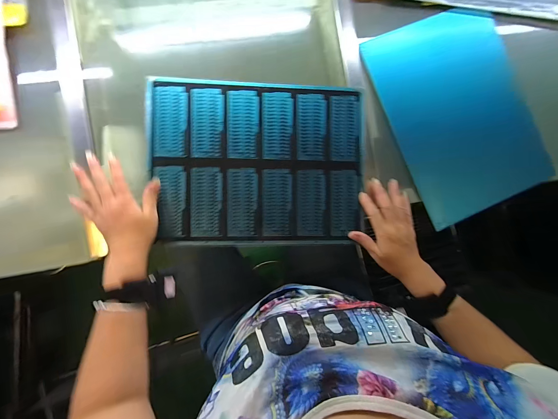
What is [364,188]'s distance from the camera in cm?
49.5

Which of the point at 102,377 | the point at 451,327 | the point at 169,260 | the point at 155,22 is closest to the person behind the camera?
the point at 102,377

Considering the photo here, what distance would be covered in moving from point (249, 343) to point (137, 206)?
28.3cm

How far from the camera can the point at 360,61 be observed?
19.41 inches

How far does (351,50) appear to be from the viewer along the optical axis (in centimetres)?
49.2

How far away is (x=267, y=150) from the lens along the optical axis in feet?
1.563

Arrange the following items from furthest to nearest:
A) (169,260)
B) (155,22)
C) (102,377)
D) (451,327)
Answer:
(169,260) → (155,22) → (451,327) → (102,377)

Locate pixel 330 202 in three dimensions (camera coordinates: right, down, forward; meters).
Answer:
(0.097, -0.014, 0.487)

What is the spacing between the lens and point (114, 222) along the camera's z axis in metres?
0.387

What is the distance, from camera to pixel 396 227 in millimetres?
455

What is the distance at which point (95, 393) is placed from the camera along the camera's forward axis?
0.299 metres

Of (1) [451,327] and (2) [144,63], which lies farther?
(2) [144,63]

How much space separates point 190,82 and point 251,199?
0.236 m

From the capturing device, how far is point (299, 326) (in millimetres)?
265

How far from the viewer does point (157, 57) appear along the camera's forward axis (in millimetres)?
460

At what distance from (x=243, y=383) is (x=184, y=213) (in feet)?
1.003

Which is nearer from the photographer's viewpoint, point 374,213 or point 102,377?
point 102,377

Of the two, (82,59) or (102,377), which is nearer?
(102,377)

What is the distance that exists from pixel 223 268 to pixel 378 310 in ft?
1.246

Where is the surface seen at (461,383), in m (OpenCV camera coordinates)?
(0.159, 0.151, 0.223)

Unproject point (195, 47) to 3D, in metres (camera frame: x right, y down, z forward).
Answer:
(-0.153, -0.295, 0.468)

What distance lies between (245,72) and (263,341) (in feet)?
1.507

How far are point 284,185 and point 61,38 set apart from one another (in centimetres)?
45.6
